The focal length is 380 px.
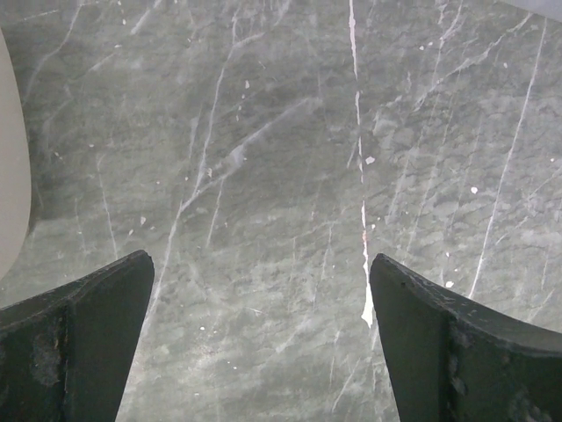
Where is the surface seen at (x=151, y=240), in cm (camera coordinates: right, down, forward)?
(-10.6, 2.4, 30.8)

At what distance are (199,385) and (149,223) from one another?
14.2 cm

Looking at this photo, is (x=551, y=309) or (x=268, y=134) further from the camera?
(x=551, y=309)

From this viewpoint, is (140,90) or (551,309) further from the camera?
(551,309)

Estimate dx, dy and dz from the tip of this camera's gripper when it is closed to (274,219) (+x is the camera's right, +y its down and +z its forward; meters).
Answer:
(0.003, -0.011, 0.181)

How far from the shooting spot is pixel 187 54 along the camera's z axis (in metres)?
0.317

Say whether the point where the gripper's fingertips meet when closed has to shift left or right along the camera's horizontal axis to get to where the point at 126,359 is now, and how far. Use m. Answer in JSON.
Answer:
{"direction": "left", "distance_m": 0.042}

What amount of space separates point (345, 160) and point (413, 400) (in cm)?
26.1

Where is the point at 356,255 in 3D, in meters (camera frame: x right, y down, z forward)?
(0.068, 0.040, 0.345)

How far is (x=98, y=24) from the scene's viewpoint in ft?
0.993

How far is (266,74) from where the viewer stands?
331 millimetres

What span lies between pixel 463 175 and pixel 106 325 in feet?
1.158

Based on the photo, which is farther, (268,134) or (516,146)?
(516,146)

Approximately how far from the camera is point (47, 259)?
0.292 meters

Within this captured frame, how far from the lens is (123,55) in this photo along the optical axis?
0.306 metres

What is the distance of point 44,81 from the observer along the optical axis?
0.962 ft

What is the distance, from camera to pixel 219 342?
1.045 feet

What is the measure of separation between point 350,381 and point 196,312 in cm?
15.3

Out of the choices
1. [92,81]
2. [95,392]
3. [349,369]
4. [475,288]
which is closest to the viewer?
[95,392]

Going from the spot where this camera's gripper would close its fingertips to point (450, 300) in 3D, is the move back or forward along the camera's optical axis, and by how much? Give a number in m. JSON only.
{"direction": "back", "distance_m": 0.053}

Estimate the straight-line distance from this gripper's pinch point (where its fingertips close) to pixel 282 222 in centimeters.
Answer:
18.3

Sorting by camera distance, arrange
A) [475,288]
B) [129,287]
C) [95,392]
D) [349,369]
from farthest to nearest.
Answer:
[475,288], [349,369], [129,287], [95,392]

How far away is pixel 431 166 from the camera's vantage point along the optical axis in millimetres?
362

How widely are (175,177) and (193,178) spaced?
1.5cm

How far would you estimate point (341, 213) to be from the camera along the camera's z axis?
34.3cm

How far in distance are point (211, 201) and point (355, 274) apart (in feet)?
0.473

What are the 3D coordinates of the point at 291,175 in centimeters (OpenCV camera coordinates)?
(0.9, -3.1, 33.4)
